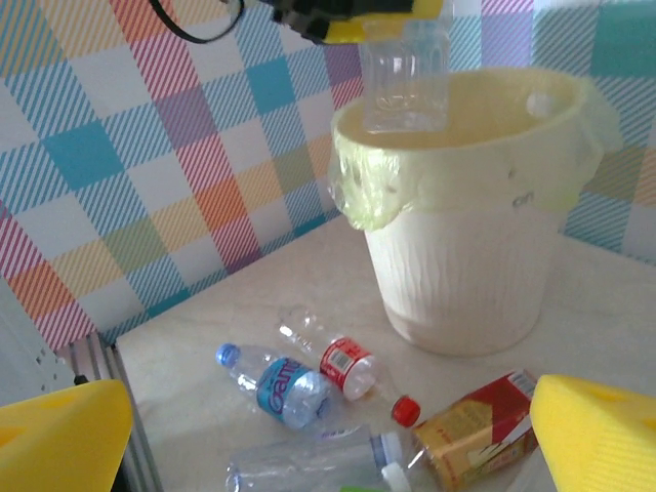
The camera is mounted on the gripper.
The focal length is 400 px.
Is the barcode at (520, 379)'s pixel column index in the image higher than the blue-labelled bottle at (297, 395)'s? Yes
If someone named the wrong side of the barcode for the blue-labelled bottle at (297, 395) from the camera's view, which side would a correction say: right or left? Left
